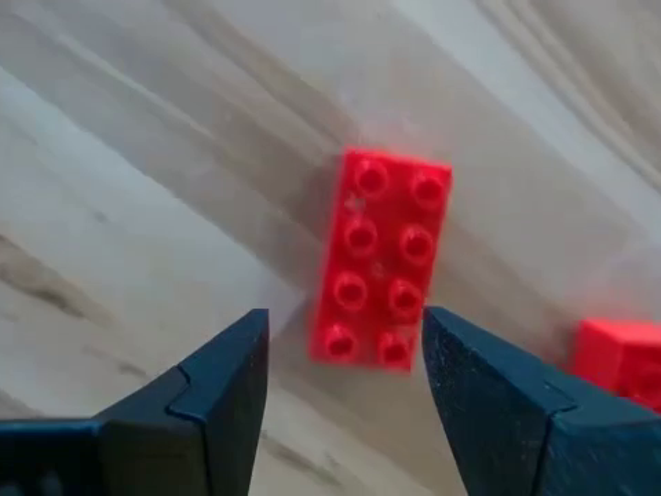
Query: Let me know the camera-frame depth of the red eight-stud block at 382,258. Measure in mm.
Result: That's 129 mm.
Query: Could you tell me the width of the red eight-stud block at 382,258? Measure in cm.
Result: 3.2 cm or so.
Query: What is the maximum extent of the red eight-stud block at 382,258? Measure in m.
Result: 0.063 m.
